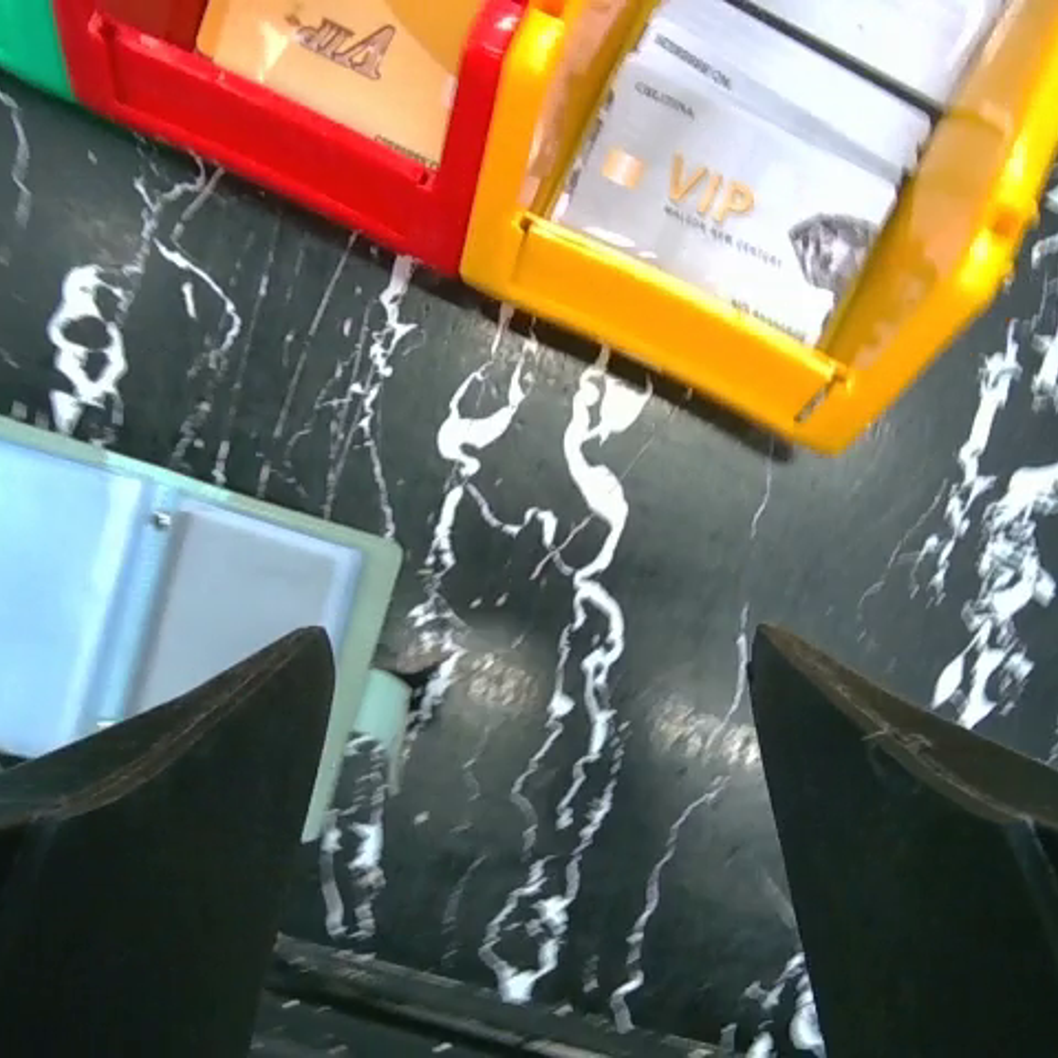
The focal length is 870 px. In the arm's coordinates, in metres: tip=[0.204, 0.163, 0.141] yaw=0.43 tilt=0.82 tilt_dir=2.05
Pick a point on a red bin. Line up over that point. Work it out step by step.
Red bin: pixel (285, 155)
Spot straight below the gripper: (564, 580)
Gap right in the picture ~ -0.074 m
Gap up in the picture ~ 0.120 m
Picture right, in the arm's axes = (cos(yaw), sin(yaw)) = (cos(0.43), sin(0.43)) = (0.909, 0.417)
Picture up, in the arm's axes = (-sin(yaw), cos(yaw)) = (-0.417, 0.909)
Move = gap right * picture right + gap up * picture up = -0.074 * (0.909, 0.417) + 0.120 * (-0.417, 0.909) = (-0.117, 0.078) m
New position = tip + move = (0.204, 0.163) + (-0.117, 0.078) = (0.087, 0.241) m
Distance to move = sqrt((-0.117)**2 + 0.078**2) = 0.141 m
Lined up already (within 0.02 m)? 0.141 >= 0.02, so no
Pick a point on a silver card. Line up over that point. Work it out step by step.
Silver card: pixel (746, 199)
Spot straight below the gripper: (564, 580)
Gap right in the picture ~ 0.054 m
Gap up in the picture ~ 0.113 m
Picture right, in the arm's axes = (cos(yaw), sin(yaw)) = (cos(0.43), sin(0.43)) = (0.909, 0.417)
Picture up, in the arm's axes = (-sin(yaw), cos(yaw)) = (-0.417, 0.909)
Move = gap right * picture right + gap up * picture up = 0.054 * (0.909, 0.417) + 0.113 * (-0.417, 0.909) = (0.002, 0.125) m
New position = tip + move = (0.204, 0.163) + (0.002, 0.125) = (0.206, 0.288) m
Distance to move = sqrt(0.002**2 + 0.125**2) = 0.125 m
Lined up already (within 0.02 m)? 0.125 >= 0.02, so no
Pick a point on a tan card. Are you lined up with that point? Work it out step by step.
Tan card: pixel (338, 54)
Spot straight below the gripper: (564, 580)
Gap right in the picture ~ -0.067 m
Gap up in the picture ~ 0.159 m
Picture right, in the arm's axes = (cos(yaw), sin(yaw)) = (cos(0.43), sin(0.43)) = (0.909, 0.417)
Picture up, in the arm's axes = (-sin(yaw), cos(yaw)) = (-0.417, 0.909)
Move = gap right * picture right + gap up * picture up = -0.067 * (0.909, 0.417) + 0.159 * (-0.417, 0.909) = (-0.127, 0.117) m
New position = tip + move = (0.204, 0.163) + (-0.127, 0.117) = (0.077, 0.280) m
Distance to move = sqrt((-0.127)**2 + 0.117**2) = 0.173 m
Lined up (within 0.02 m)? 0.173 >= 0.02, so no
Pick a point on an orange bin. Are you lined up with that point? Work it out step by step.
Orange bin: pixel (944, 245)
Spot straight below the gripper: (564, 580)
Gap right in the picture ~ 0.094 m
Gap up in the picture ~ 0.088 m
Picture right, in the arm's axes = (cos(yaw), sin(yaw)) = (cos(0.43), sin(0.43)) = (0.909, 0.417)
Picture up, in the arm's axes = (-sin(yaw), cos(yaw)) = (-0.417, 0.909)
Move = gap right * picture right + gap up * picture up = 0.094 * (0.909, 0.417) + 0.088 * (-0.417, 0.909) = (0.049, 0.119) m
New position = tip + move = (0.204, 0.163) + (0.049, 0.119) = (0.253, 0.282) m
Distance to move = sqrt(0.049**2 + 0.119**2) = 0.129 m
Lined up (within 0.02 m)? 0.129 >= 0.02, so no
